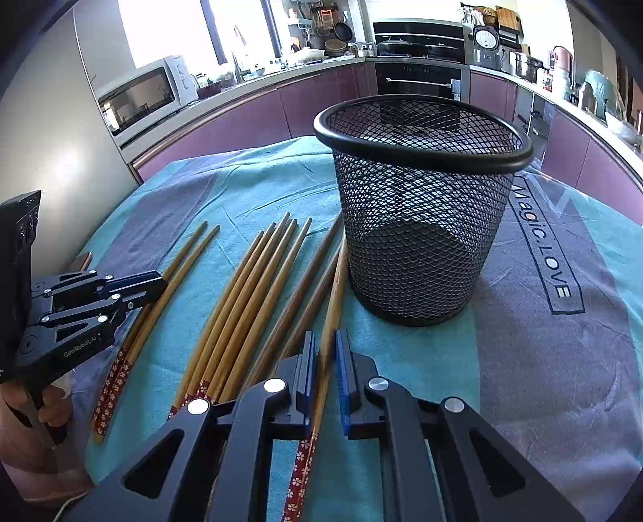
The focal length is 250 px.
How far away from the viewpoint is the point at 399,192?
0.075m

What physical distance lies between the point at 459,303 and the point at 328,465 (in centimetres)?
10.9

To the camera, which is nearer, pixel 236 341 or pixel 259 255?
pixel 236 341

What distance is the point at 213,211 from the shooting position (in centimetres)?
24.1

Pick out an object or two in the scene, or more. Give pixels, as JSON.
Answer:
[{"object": "mesh holder", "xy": [418, 209]}, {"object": "tablecloth", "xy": [563, 361]}]

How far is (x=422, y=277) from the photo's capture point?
10.2cm

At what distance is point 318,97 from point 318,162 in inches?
51.55

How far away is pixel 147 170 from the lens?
50.1 centimetres

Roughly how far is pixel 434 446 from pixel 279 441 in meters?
0.077

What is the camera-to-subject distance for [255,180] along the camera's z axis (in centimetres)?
25.9

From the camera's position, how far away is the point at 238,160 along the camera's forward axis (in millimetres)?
301

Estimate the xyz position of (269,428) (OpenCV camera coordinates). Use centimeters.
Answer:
(-1.6, 4.4, 6.2)

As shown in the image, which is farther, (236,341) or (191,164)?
(191,164)

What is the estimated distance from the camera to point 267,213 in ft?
0.715

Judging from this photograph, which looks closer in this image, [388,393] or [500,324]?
[388,393]

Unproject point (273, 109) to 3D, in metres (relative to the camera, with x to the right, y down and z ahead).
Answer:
(-0.220, -0.742, 0.879)

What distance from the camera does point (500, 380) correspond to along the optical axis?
98 mm

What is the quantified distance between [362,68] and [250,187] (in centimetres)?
223.7
